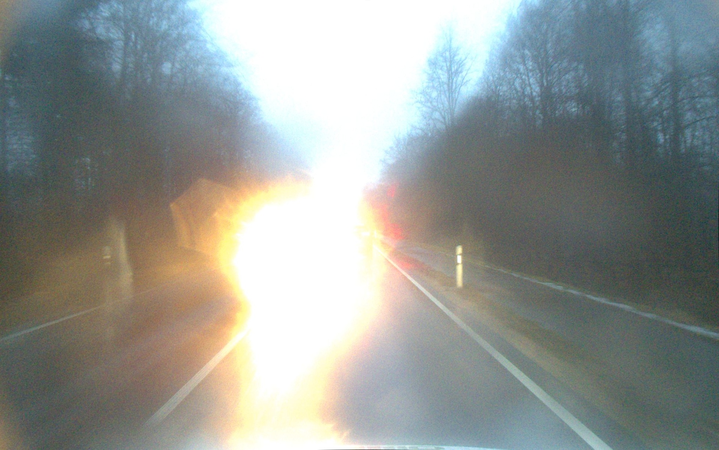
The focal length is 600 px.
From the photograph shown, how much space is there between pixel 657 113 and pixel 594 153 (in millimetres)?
3908

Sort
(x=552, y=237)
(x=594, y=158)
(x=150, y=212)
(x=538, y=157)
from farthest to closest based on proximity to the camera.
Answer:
(x=150, y=212), (x=538, y=157), (x=552, y=237), (x=594, y=158)

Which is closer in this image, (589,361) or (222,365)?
(222,365)

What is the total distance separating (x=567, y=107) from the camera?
2484 centimetres

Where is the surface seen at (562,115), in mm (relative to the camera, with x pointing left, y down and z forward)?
(-8061, -4107, 24728)

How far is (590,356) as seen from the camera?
7.40m

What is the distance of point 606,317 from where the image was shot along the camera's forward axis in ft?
34.7

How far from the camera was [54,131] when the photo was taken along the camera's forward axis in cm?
3070

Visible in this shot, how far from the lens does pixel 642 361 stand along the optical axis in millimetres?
7243

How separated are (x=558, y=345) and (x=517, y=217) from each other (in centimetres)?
2853

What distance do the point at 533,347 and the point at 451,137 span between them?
4806cm

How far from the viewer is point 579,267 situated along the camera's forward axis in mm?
26029

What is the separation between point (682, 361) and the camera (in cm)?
728

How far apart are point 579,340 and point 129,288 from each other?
11.1m

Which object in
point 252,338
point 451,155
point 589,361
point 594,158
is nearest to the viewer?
point 589,361

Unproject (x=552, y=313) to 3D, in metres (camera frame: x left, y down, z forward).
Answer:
(-3.45, 1.62, 11.18)

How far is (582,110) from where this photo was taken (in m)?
24.2

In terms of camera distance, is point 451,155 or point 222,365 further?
point 451,155

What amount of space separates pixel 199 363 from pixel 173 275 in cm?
1309

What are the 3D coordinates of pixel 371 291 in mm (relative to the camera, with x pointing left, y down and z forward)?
(-253, 2736, 24892)

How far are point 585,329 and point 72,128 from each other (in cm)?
2970

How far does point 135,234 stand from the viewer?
32077 millimetres

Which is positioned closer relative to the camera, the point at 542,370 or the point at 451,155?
the point at 542,370
